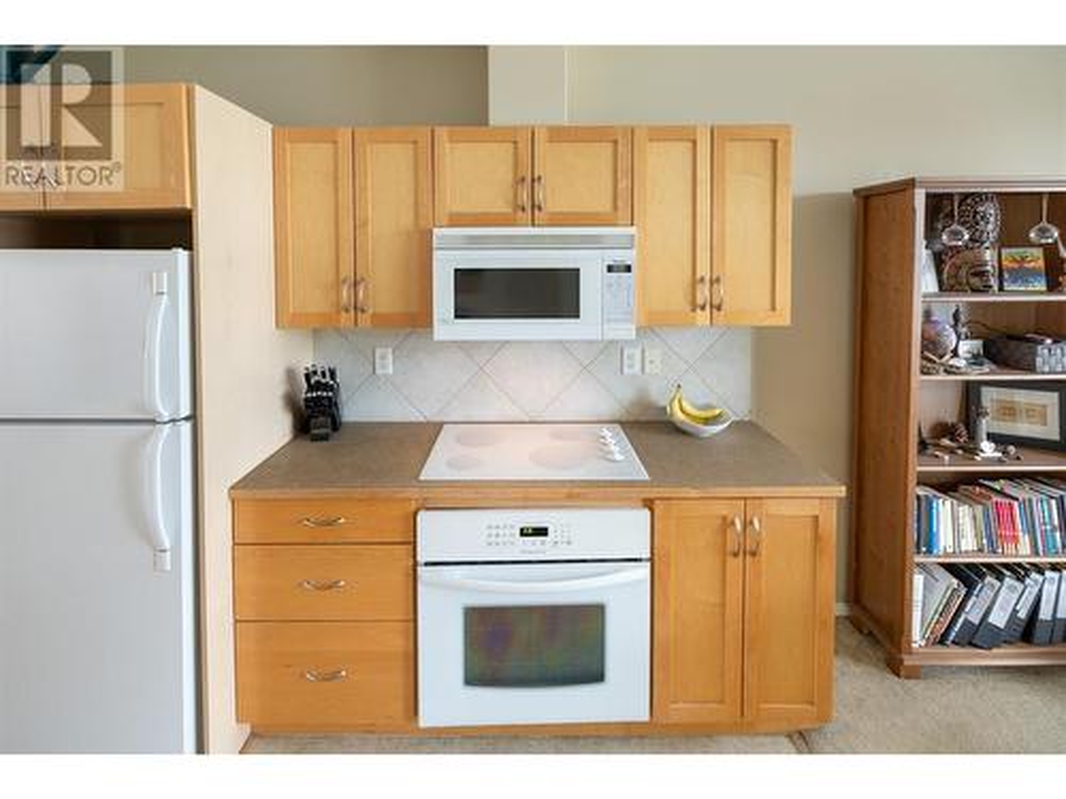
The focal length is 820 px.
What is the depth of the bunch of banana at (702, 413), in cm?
293.4
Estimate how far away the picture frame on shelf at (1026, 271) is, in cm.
286.9
